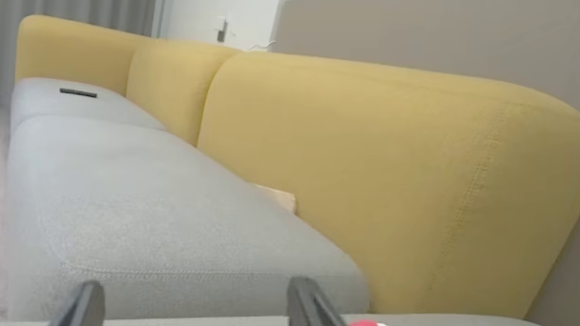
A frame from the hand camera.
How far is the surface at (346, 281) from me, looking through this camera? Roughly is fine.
About 798 mm
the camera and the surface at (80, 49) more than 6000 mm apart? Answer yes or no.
No
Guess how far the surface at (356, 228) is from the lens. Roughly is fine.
About 939 mm
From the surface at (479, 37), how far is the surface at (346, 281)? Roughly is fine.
About 686 mm
